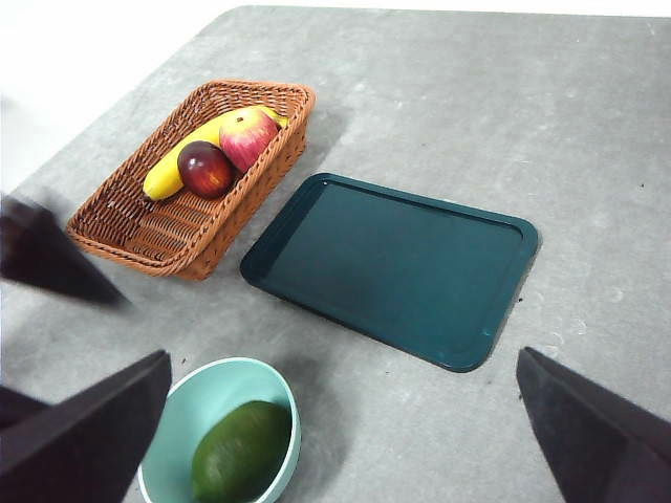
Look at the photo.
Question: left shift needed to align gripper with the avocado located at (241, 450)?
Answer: yes

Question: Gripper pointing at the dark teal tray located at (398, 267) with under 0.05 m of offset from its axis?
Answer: no

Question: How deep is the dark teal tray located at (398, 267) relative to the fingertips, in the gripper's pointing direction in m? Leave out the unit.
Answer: 0.313

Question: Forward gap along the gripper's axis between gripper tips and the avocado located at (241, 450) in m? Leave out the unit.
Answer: 0.160

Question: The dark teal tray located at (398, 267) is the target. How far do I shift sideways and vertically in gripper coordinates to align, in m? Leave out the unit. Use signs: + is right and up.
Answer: 0.053, -0.108

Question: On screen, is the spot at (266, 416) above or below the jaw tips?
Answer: below

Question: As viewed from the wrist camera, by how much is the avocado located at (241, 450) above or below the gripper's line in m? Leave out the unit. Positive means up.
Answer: -0.184

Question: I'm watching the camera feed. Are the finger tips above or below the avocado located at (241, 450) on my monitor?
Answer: above

